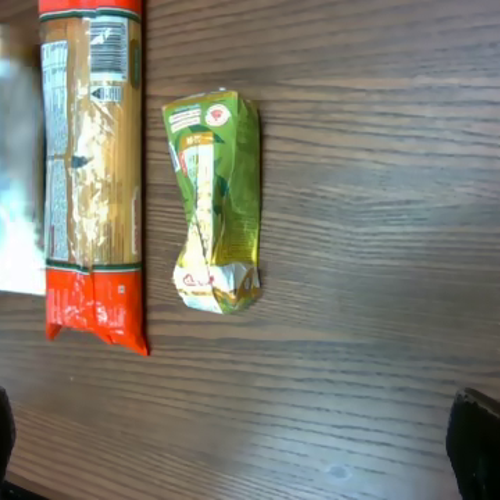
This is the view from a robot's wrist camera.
Sideways move to line up with the green packet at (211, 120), please.

left 1.1 centimetres

find the forward offset of the green packet from the fingertips along the approach axis

20.9 centimetres

For the tool to point directly at the green packet, does it move up or down in the camera picture?

up

